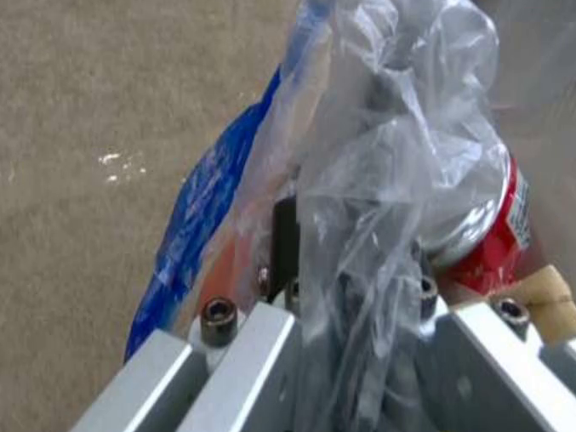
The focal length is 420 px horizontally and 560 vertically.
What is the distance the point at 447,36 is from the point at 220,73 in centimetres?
49.6

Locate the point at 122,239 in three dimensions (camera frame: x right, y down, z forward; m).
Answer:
(-0.161, 0.017, 0.407)

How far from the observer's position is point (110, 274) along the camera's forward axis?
0.388 meters

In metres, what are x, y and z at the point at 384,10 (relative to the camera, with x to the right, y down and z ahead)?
(0.025, -0.039, 0.103)

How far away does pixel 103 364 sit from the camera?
0.353m

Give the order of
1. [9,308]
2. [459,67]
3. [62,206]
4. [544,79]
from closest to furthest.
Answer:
[459,67] < [544,79] < [9,308] < [62,206]

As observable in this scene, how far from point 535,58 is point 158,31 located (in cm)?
50.4

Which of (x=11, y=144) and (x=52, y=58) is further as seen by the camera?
(x=52, y=58)

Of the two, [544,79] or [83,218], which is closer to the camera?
[544,79]

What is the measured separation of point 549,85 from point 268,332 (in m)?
0.152

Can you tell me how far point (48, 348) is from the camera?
342mm

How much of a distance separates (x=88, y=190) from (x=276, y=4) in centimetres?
42.0

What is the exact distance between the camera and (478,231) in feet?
0.384

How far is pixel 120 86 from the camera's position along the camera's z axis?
49.1 cm

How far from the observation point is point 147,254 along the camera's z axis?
411 mm

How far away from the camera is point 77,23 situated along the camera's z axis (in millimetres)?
510

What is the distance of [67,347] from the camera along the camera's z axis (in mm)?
347

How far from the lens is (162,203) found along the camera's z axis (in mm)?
442

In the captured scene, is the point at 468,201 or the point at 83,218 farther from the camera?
the point at 83,218

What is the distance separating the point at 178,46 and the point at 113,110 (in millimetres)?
131

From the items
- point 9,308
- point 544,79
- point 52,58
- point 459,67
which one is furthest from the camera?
point 52,58

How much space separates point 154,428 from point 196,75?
0.514 meters

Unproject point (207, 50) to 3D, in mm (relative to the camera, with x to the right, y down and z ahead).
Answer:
(-113, -175, 578)
